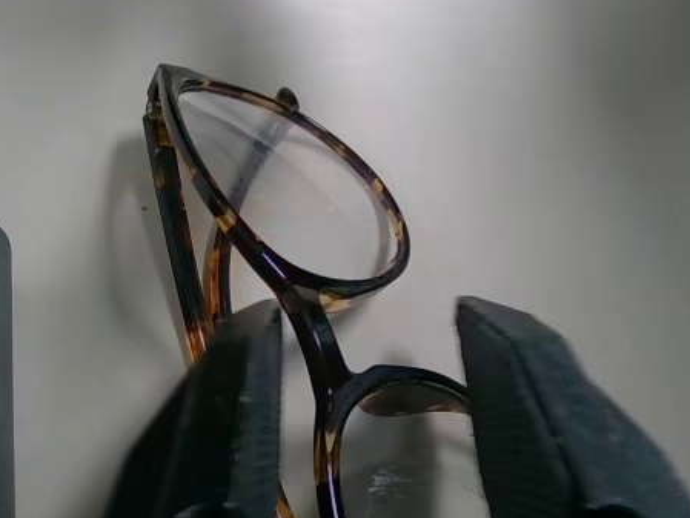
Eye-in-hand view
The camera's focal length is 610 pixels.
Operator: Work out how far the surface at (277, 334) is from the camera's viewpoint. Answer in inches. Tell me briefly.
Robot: The surface at (277, 334) lies at roughly 3.5 inches from the camera.
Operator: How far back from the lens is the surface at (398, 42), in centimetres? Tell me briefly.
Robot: Along the camera's viewing axis, the surface at (398, 42) is 15.6 centimetres out.
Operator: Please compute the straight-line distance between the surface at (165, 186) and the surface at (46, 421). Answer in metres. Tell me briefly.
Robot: Taking depth into account, the surface at (165, 186) and the surface at (46, 421) are 0.050 metres apart.
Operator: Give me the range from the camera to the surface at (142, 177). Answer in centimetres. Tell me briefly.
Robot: In camera coordinates, the surface at (142, 177) has a depth of 12.7 centimetres.
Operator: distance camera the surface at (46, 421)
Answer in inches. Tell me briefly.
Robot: The surface at (46, 421) is at a depth of 3.9 inches.
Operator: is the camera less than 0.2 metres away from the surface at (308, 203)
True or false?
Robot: true
